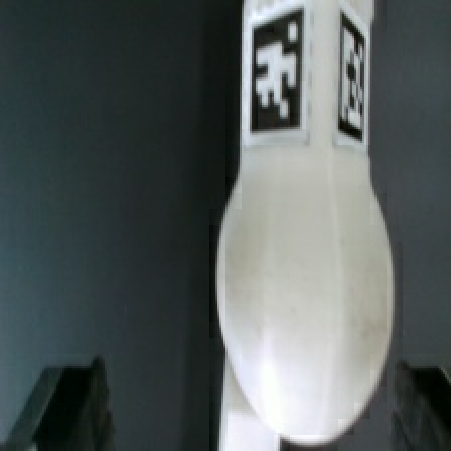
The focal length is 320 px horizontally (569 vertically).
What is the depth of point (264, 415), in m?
0.100
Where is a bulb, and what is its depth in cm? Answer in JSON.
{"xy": [305, 276], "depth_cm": 8.7}
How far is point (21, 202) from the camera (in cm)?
13.9
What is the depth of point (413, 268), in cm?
14.9
